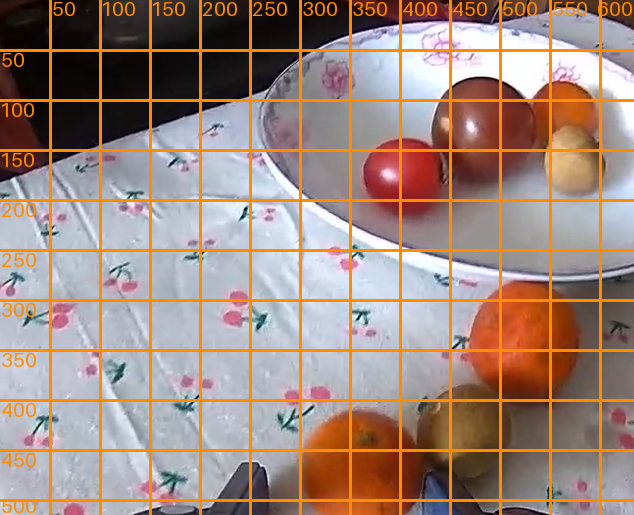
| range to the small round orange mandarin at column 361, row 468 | 146 millimetres |
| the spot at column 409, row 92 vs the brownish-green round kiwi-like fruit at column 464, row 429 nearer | the brownish-green round kiwi-like fruit at column 464, row 429 |
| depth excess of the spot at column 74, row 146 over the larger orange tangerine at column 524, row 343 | 170 millimetres |
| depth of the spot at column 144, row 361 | 199 millimetres |
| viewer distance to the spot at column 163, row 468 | 171 millimetres |
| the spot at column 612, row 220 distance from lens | 241 millimetres |
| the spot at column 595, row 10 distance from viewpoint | 428 millimetres |
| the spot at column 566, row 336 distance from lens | 172 millimetres |
